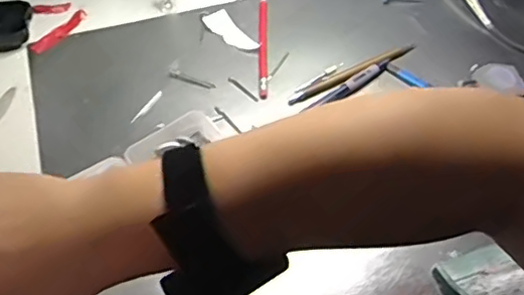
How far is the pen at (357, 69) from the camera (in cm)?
58.2
